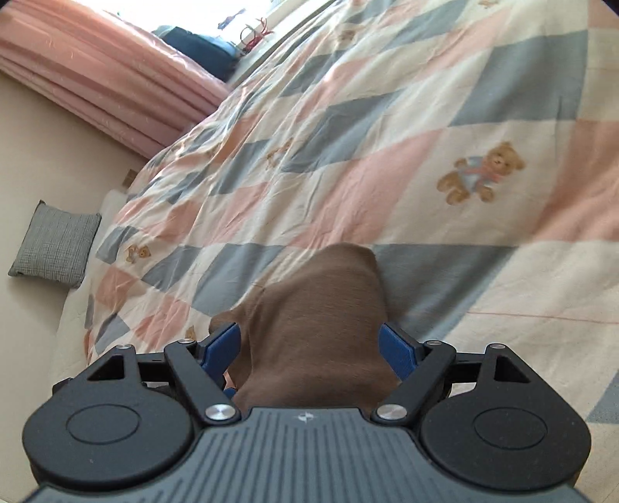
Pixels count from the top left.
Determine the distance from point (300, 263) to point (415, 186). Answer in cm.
16.3 centimeters
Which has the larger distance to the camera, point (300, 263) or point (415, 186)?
point (300, 263)
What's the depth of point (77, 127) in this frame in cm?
130.6 centimeters
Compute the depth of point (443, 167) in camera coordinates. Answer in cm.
23.5 centimeters
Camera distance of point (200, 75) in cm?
126.3 centimeters
